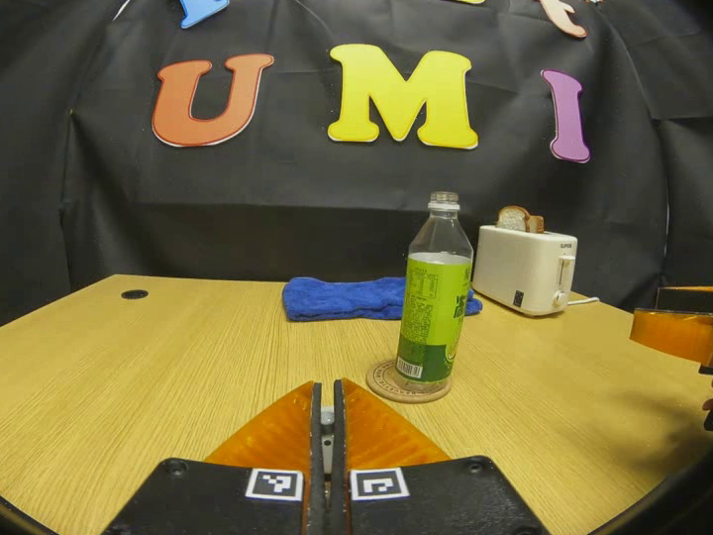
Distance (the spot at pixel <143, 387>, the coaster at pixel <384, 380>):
246 mm.
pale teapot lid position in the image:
Not in view.
